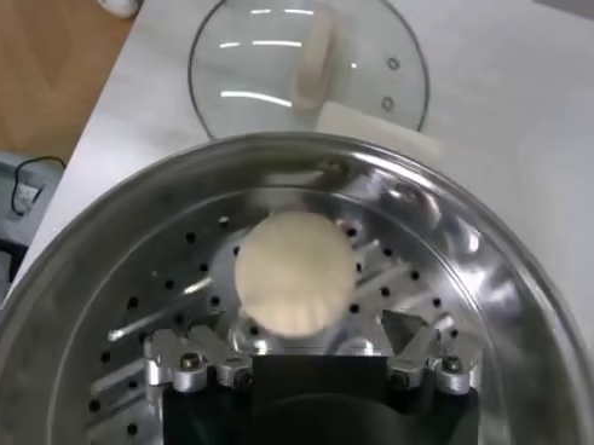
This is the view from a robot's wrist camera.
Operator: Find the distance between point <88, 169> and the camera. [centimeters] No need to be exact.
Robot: About 42 centimeters.
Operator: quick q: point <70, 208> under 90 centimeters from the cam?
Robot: Yes.
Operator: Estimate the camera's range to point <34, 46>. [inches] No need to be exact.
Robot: It's 47 inches away.
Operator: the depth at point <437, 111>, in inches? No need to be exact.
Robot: Roughly 19 inches.
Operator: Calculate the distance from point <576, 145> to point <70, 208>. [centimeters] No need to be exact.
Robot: About 60 centimeters apart.
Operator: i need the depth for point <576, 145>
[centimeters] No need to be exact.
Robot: It's 50 centimeters away.
